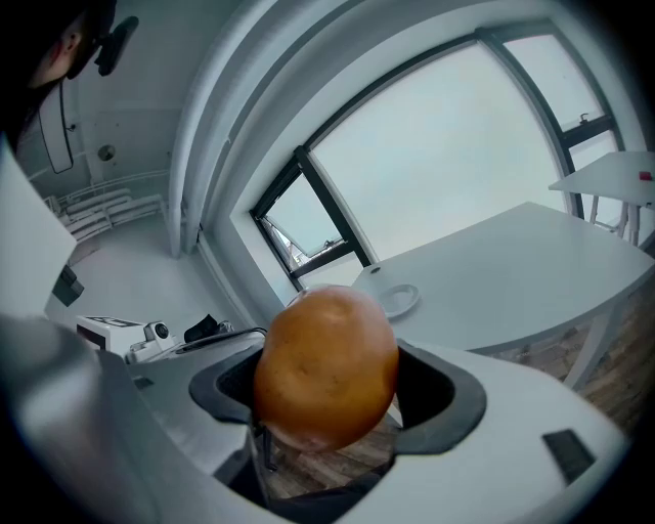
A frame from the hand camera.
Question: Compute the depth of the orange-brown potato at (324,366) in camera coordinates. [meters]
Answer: That's 0.063 meters.

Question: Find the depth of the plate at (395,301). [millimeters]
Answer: It's about 431 millimeters away.

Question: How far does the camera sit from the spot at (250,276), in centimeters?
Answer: 168.6 centimeters or so.

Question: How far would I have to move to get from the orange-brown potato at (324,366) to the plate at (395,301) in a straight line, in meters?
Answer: Roughly 0.424 meters in a straight line.

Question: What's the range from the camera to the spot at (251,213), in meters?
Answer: Close to 1.607 meters.

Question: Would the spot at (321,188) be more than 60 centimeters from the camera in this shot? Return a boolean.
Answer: true

